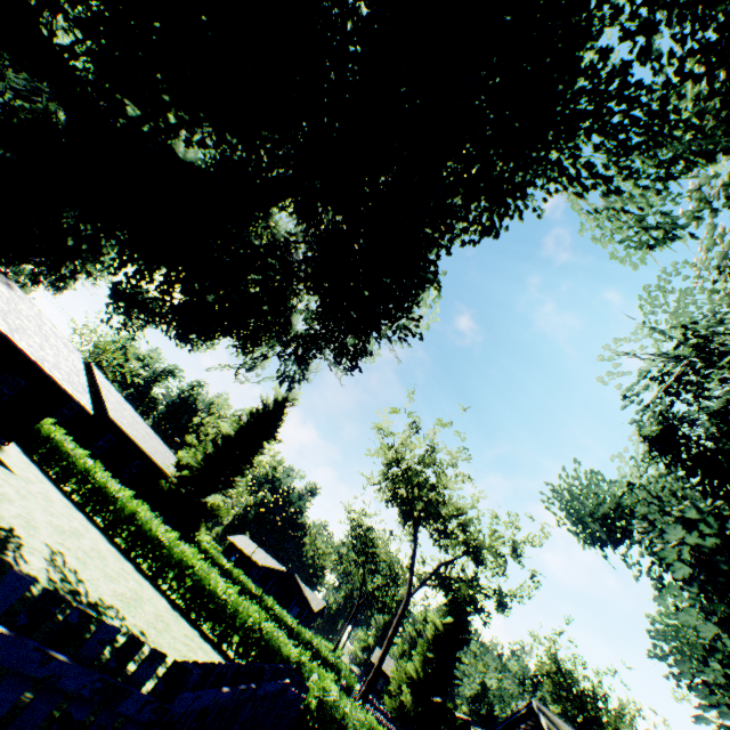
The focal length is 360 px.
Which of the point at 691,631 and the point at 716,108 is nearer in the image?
the point at 716,108

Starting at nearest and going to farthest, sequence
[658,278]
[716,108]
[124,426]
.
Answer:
[716,108] → [658,278] → [124,426]

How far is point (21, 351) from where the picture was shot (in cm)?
1775

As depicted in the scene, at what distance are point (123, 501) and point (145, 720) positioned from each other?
2171cm

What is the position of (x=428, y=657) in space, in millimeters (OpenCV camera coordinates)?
(6081, 28105, 35062)

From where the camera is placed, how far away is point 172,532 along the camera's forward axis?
62.1 feet

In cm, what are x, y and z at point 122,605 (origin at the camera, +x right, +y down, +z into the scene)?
(-755, 748, 1138)

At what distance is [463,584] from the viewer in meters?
32.9

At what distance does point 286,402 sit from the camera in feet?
144

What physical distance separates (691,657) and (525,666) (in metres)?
77.3

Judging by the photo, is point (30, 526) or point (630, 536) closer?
point (30, 526)

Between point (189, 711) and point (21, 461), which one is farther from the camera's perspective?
point (21, 461)

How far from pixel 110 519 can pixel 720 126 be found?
2902 cm

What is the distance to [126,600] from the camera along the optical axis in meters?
12.0

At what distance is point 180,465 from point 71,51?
33.6 meters

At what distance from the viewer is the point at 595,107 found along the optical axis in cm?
795

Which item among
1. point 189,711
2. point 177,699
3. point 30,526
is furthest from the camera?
point 30,526

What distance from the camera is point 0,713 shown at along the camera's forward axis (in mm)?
1750

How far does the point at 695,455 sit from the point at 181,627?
794 inches

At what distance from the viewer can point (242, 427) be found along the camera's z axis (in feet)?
133

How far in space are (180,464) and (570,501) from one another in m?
34.8

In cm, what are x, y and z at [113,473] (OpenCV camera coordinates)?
(-2246, 973, 3259)

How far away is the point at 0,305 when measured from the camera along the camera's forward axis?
1723cm
